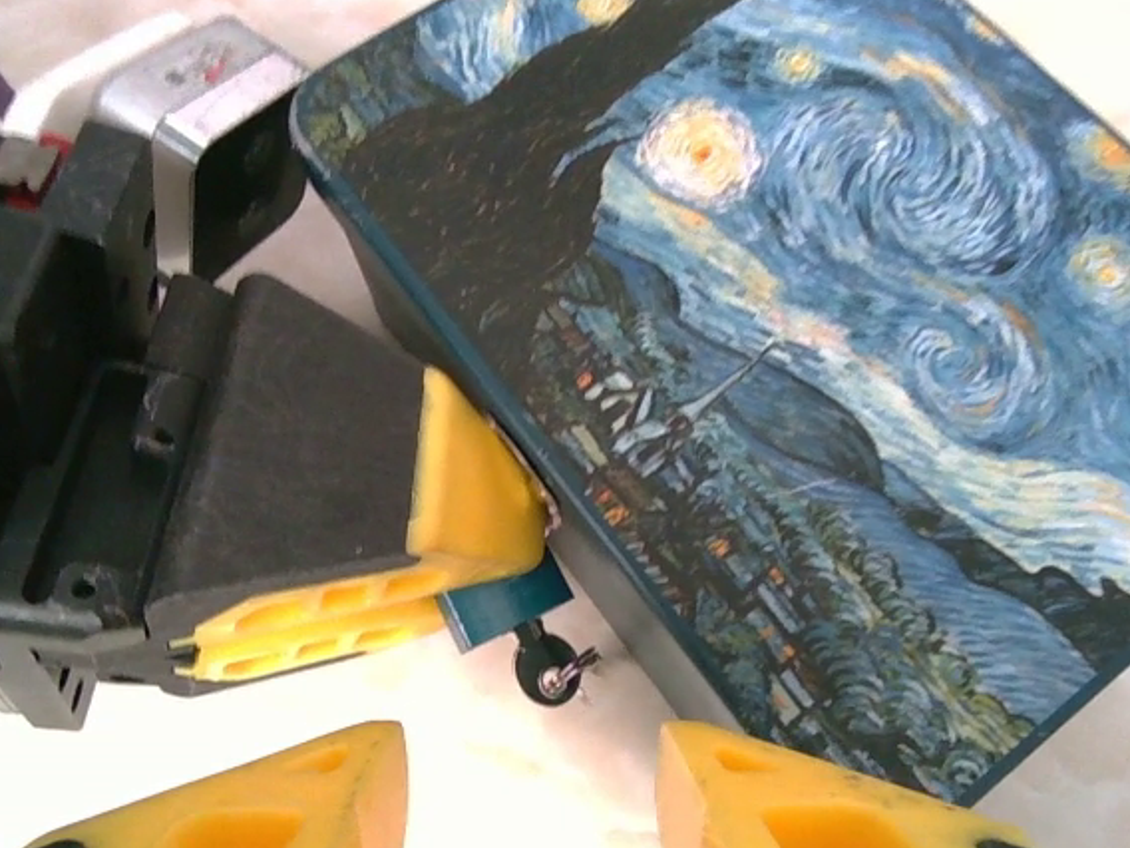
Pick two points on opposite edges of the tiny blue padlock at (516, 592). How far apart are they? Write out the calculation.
Real size ≈ 2.5 cm
Opposite edges: (449, 625), (560, 571)
Size in the image = √((560 − 449)² + (625 − 571)²) = 123 px
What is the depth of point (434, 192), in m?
0.148
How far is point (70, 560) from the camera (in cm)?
10.9
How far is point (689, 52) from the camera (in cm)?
15.5
